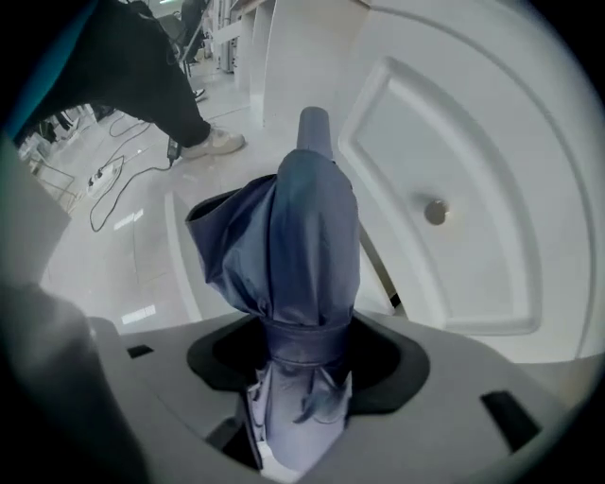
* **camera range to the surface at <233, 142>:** 0.502 m
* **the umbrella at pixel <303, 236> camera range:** 0.082 m
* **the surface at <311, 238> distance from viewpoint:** 0.082 m
